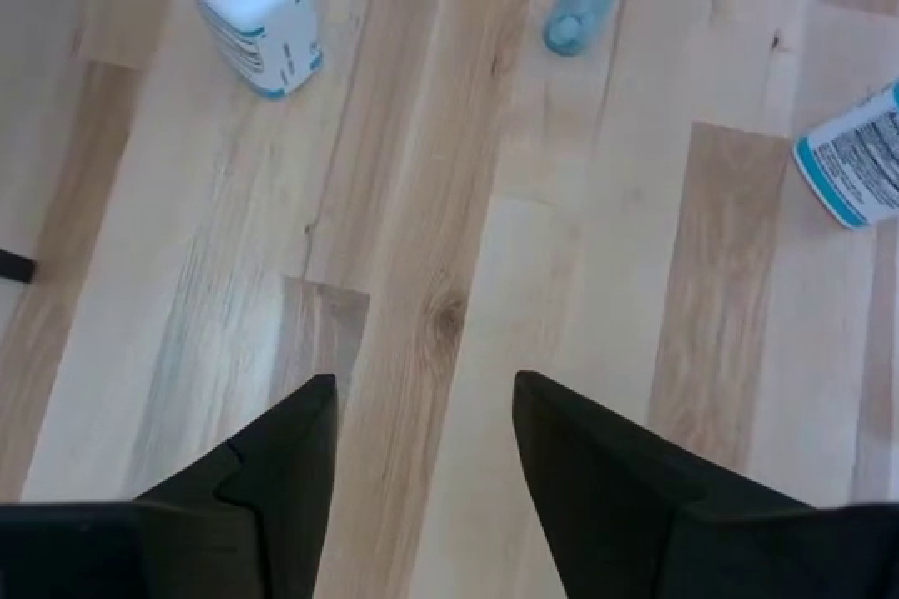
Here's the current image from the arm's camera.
Give the lateral move that would center the gripper on the small bottle located at (264, 29). Tell me briefly.

Measured left/right from the fingertips, the small bottle located at (264, 29) sits 54mm left.

From the tips of the fingers, how far forward along the approach axis is the small bottle located at (264, 29)? Tell me briefly.

The approach depth from the fingertips to the small bottle located at (264, 29) is about 136mm.

